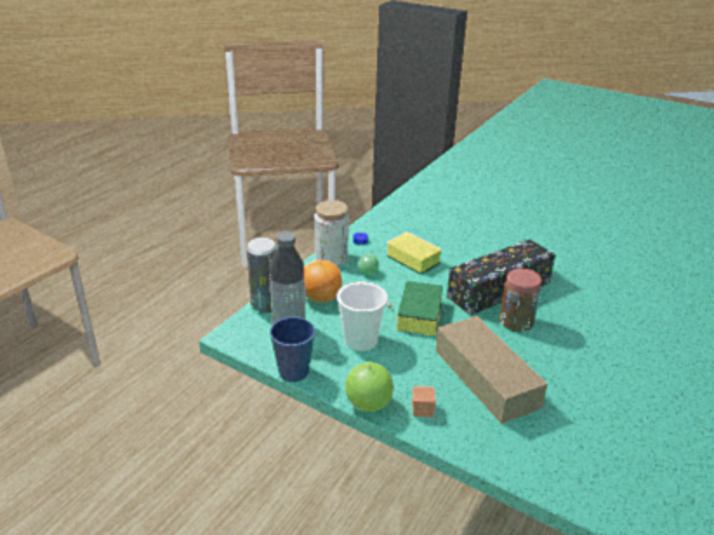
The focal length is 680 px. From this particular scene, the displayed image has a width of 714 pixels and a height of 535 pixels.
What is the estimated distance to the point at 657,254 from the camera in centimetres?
143.9

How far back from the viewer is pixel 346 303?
1.161 m

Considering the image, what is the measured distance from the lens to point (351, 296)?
116.4 centimetres

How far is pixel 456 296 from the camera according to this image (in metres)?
1.262

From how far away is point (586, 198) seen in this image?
1.647 meters

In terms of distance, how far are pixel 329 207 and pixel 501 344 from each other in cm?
43.8

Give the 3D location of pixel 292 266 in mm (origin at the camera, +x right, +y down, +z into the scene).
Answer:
(-105, -2, 1109)

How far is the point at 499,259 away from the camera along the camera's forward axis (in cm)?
128.0

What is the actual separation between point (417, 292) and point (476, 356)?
0.677 feet

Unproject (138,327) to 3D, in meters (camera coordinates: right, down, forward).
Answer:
(-0.829, 0.227, 2.549)

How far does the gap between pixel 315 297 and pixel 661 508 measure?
632 millimetres

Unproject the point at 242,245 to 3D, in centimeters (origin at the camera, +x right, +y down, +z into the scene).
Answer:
(-48.6, -9.2, 285.5)

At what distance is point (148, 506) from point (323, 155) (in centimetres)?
151.5

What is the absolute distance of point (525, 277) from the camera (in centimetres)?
117.4

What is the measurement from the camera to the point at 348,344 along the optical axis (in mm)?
1158

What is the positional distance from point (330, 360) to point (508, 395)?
29.7 centimetres

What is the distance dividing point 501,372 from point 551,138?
3.686 feet

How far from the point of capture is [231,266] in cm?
291.4
